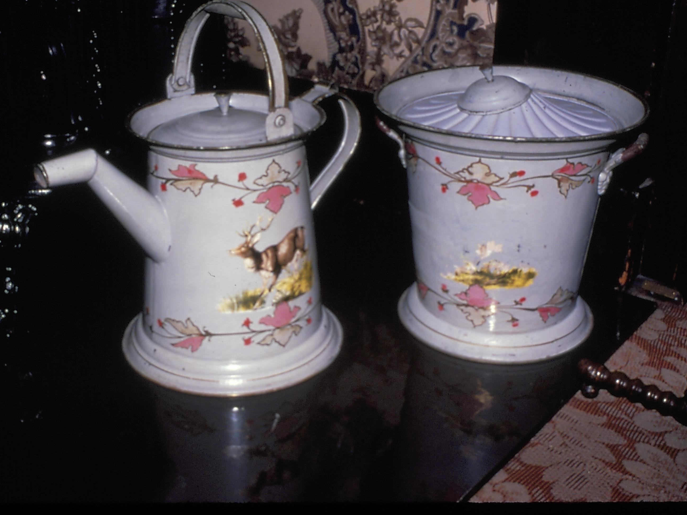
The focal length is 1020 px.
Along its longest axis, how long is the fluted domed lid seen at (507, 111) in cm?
25 cm
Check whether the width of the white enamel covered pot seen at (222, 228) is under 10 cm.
No
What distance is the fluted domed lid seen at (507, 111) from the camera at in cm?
108 cm
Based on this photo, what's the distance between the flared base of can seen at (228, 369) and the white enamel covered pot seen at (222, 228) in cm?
16 cm
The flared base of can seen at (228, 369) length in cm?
22 cm
